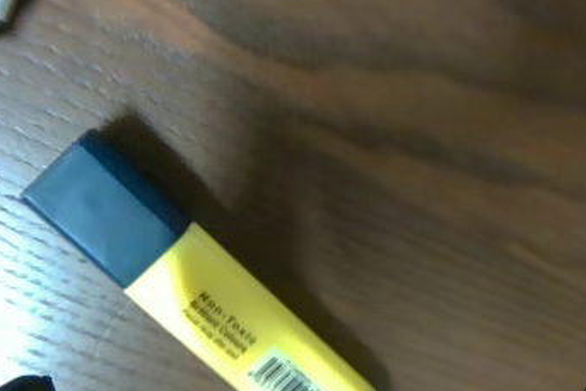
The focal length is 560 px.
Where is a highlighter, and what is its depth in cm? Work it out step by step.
Location: (175, 272)
Endpoints: (177, 339), (242, 267)
Size in pixels = sqrt((242 - 177)^2 + (339 - 267)^2) = 97 px
Actual size: about 2.5 cm
Depth = focal length * actual size / size in pixels = 560 * 2.5 / 97 = 14.4 cm
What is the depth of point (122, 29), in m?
0.14
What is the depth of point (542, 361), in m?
0.18
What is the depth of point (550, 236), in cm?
17.1
